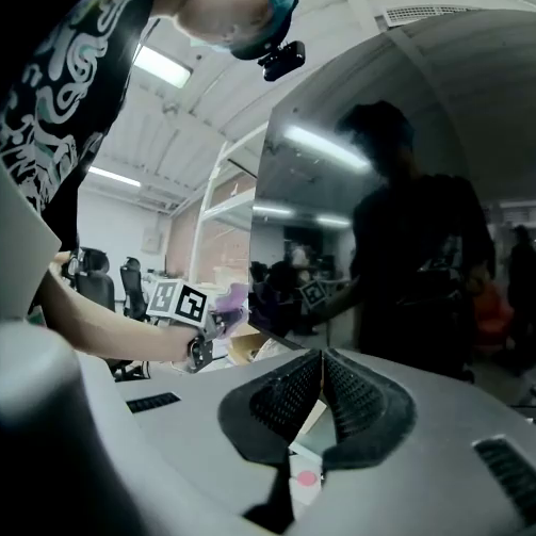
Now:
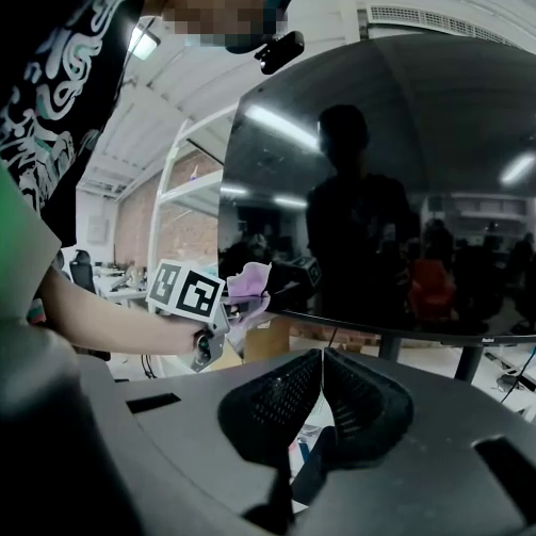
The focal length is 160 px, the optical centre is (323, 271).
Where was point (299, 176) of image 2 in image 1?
[342, 180]
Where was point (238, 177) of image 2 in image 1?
[271, 190]
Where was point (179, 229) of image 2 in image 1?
[226, 246]
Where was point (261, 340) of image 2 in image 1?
hidden
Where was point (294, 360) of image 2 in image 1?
on the gripper
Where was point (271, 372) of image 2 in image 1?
on the gripper
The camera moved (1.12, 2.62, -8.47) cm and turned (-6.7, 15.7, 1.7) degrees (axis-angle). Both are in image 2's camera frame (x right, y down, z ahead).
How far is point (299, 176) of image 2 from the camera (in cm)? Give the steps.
Same point in image 1: (342, 180)
Lens distortion: too large to triangulate
Depth ≈ 28.8 cm
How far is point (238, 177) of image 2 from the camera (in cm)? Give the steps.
Same point in image 1: (271, 190)
Lens distortion: too large to triangulate
Depth ≈ 36.0 cm
